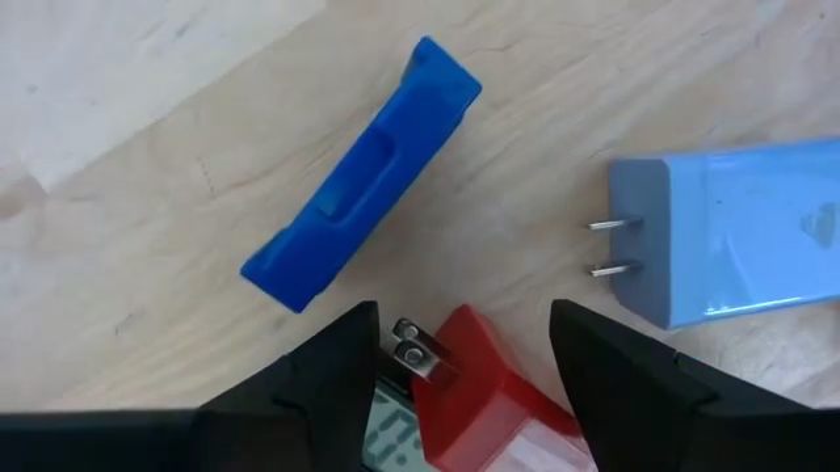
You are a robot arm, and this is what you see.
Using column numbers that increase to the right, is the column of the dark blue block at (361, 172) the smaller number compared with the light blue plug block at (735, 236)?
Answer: Yes.
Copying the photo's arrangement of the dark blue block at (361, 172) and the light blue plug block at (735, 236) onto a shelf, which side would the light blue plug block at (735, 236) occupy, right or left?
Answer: Right.
